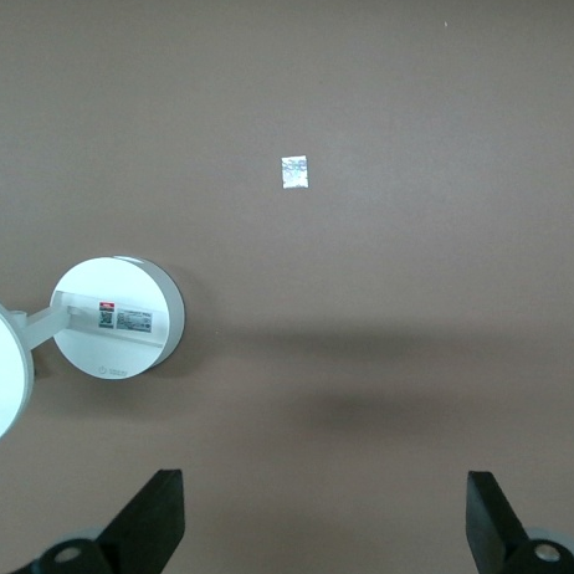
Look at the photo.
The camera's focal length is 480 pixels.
1. Before grasping the white round-based stand @ (113, 316), does the gripper need to go left? Write 1 for yes and 0 for no.
1
2. how far is the white round-based stand @ (113, 316) in front of gripper along the direction its pointing
No need to be exact.
Still 29 centimetres.
3. gripper cam: up or down to line up with the white round-based stand @ (113, 316)?
Move the hand up.
